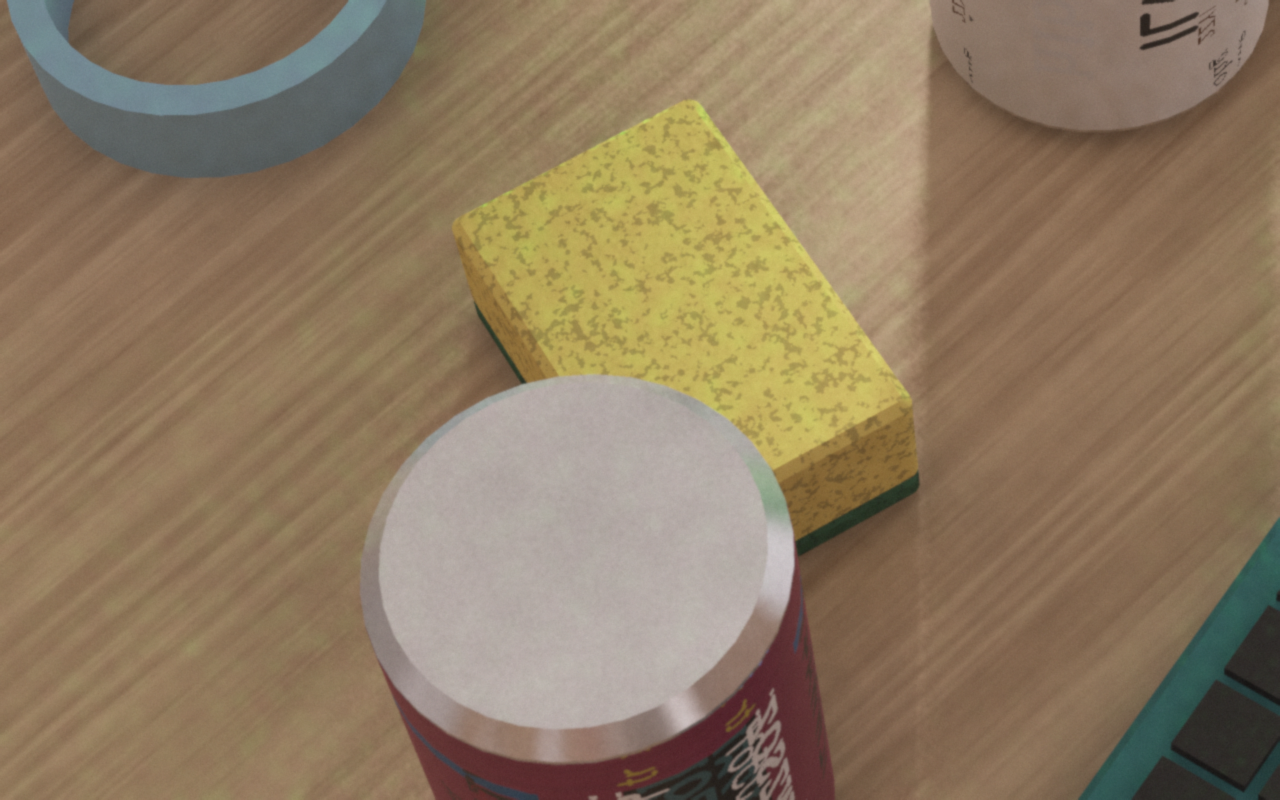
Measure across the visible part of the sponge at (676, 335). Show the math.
True span: about 9.6 cm
Endpoints: (555, 167), (824, 541)
Span in pixels = sqrt((824 - 555)^2 + (541 - 167)^2) = 461 px
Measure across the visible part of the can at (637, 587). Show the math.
True span: about 7.5 cm
Endpoints: (360, 587), (802, 587)
Span in pixels = 802 - 360 = 442 px
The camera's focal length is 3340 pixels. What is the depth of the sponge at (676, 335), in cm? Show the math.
Depth = focal length * true span / span in pixels = 3340 * 9.6 / 461 = 69.6 cm
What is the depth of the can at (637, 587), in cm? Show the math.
Depth = focal length * true span / span in pixels = 3340 * 7.5 / 442 = 56.7 cm
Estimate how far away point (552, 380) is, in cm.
58.1
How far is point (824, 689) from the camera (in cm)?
66.3
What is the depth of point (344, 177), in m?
0.742
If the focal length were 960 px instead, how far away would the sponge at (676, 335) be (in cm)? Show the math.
Depth = focal length * true span / span in pixels = 960 * 9.6 / 461 = 20.0 cm
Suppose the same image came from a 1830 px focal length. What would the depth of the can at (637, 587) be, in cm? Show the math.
Depth = focal length * true span / span in pixels = 1830 * 7.5 / 442 = 31.1 cm
